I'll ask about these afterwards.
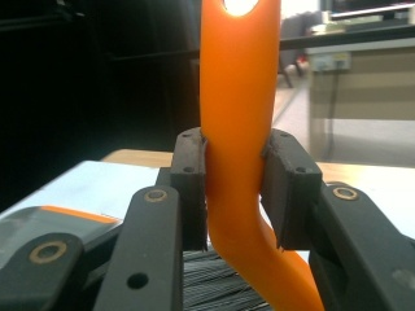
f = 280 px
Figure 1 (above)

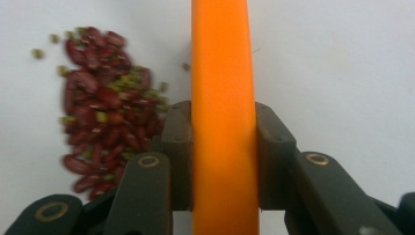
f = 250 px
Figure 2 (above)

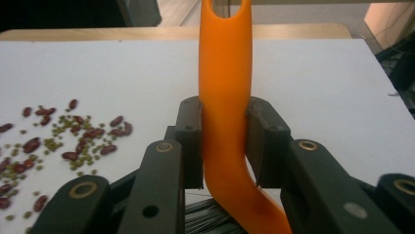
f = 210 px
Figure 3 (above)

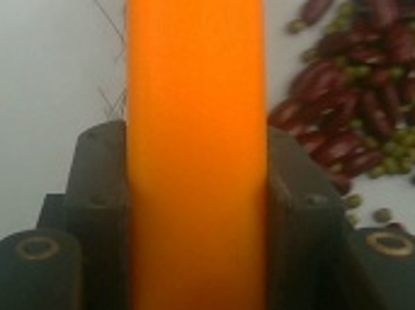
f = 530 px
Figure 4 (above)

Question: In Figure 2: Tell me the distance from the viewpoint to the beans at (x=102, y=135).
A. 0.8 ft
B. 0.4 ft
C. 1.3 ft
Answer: B.

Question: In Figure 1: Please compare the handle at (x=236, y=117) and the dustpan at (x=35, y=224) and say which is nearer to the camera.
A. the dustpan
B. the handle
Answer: B.

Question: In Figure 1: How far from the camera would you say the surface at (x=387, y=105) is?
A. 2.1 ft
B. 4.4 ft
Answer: B.

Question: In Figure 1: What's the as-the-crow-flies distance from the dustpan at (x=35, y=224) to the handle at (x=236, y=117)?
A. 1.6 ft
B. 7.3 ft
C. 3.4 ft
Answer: A.

